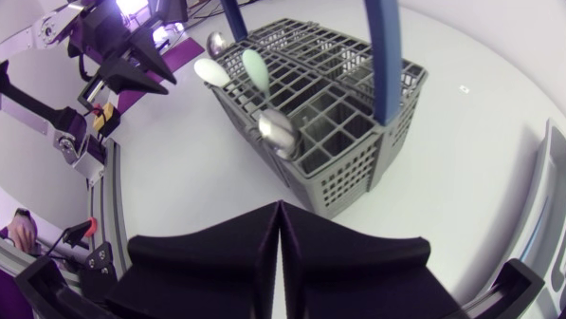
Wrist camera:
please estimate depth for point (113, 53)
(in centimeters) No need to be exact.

17 cm

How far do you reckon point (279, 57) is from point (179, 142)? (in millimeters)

251 mm

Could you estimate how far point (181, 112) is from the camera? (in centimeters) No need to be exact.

41 cm

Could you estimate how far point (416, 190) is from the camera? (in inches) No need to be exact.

8 in

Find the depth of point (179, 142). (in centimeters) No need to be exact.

36 cm

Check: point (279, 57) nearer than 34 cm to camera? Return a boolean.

true

